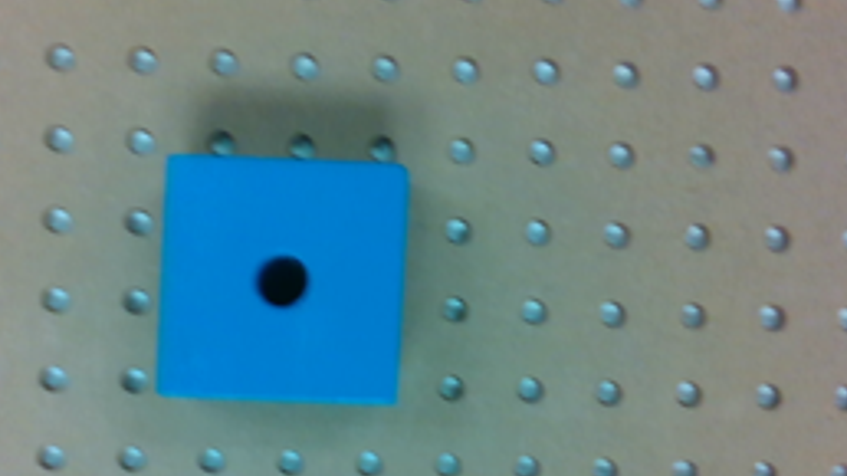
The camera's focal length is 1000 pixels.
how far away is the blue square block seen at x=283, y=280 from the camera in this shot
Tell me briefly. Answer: Approximately 30.6 centimetres.
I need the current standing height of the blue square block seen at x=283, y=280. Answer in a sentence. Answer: Its top is 3.0 centimetres up.
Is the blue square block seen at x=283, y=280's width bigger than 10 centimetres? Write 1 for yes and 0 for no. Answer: 0
